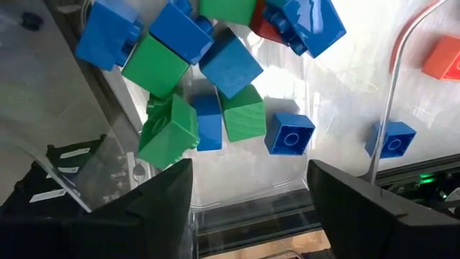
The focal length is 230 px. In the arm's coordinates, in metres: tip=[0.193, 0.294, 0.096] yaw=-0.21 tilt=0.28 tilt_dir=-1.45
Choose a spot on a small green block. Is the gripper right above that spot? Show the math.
Small green block: pixel (243, 108)
Spot straight below the gripper: (236, 101)
Gap right in the image ≈ 0.005 m
Gap up in the image ≈ -0.004 m
Image right, in the arm's axes = (cos(yaw), sin(yaw)) = (cos(-0.21), sin(-0.21)) = (0.978, -0.208)
Image up, in the arm's axes = (-sin(yaw), cos(yaw)) = (0.208, 0.978)
Move = gap right × image right + gap up × image up = 0.005 × (0.978, -0.208) + (-0.004) × (0.208, 0.978) = (0.004, -0.005) m
Goal = tip + move = (0.193, 0.294) + (0.004, -0.005) = (0.197, 0.289) m
Distance to move = √(0.004² + (-0.005)²) = 0.006 m
Lined up (within 0.02 m)? 0.006 < 0.02, so yes
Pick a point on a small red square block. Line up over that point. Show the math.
Small red square block: pixel (441, 67)
Spot straight below the gripper: (236, 101)
Gap right in the image ≈ 0.176 m
Gap up in the image ≈ 0.008 m
Image right, in the arm's axes = (cos(yaw), sin(yaw)) = (cos(-0.21), sin(-0.21)) = (0.978, -0.208)
Image up, in the arm's axes = (-sin(yaw), cos(yaw)) = (0.208, 0.978)
Move = gap right × image right + gap up × image up = 0.176 × (0.978, -0.208) + 0.008 × (0.208, 0.978) = (0.174, -0.029) m
Goal = tip + move = (0.193, 0.294) + (0.174, -0.029) = (0.367, 0.265) m
Distance to move = √(0.174² + (-0.029)²) = 0.176 m
Lined up before moving (within 0.02 m)? 0.176 ≥ 0.02, so no
